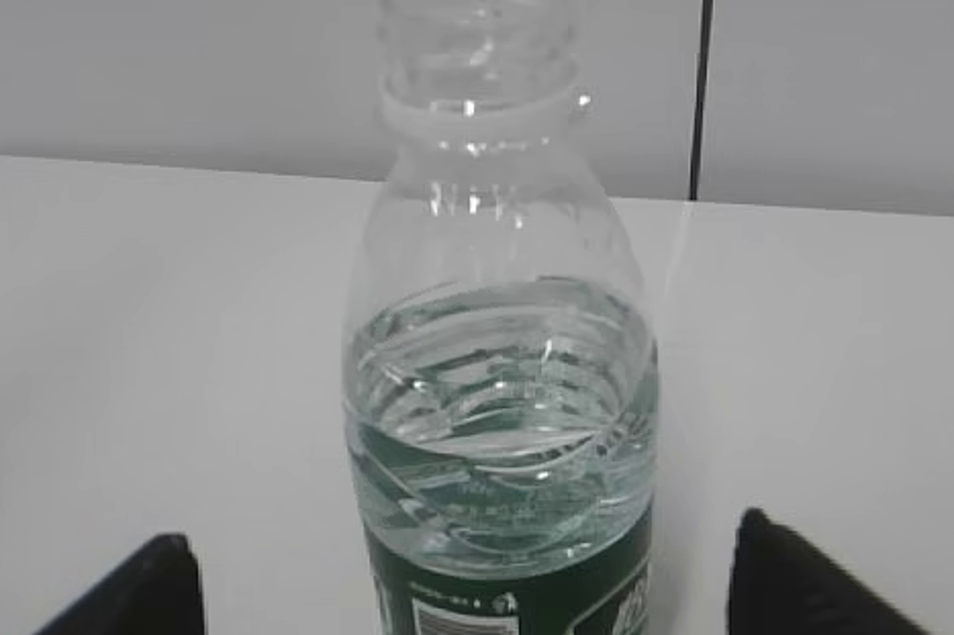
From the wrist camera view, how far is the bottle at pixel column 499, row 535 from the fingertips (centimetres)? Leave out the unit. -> 5.8
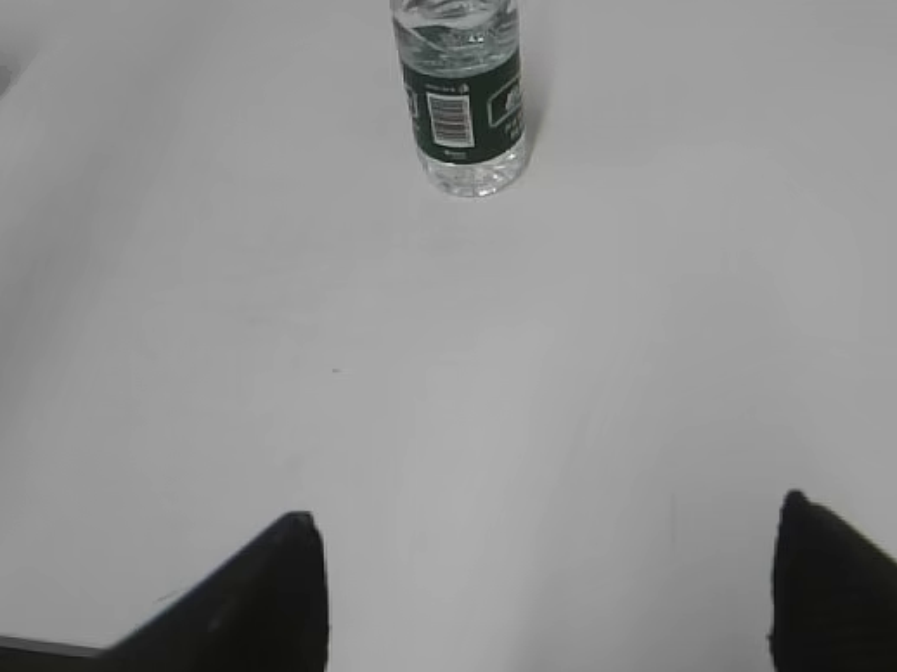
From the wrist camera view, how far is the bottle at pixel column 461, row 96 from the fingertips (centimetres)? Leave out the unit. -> 34.1
